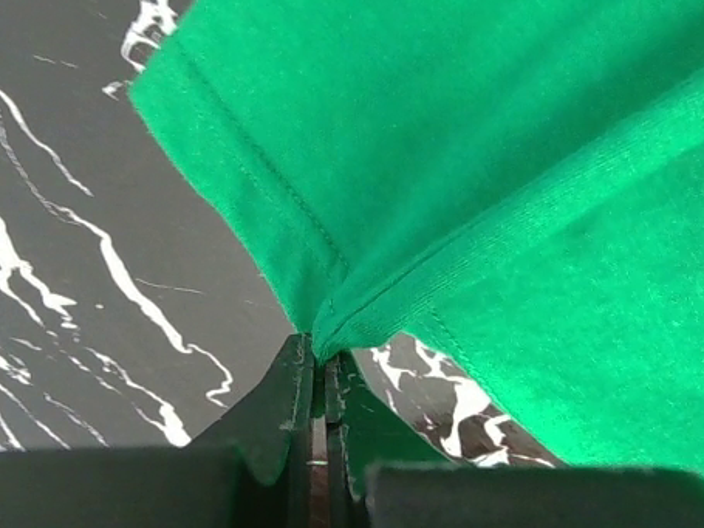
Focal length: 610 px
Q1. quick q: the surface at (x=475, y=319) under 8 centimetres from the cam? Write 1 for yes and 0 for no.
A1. 0

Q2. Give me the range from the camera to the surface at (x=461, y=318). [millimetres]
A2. It's roughly 152 millimetres from the lens.

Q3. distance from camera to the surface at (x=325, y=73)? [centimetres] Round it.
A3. Approximately 14 centimetres.

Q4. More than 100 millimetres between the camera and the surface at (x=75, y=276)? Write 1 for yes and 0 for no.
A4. 1

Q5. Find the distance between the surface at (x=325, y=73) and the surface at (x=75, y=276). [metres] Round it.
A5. That's roughly 0.12 metres.

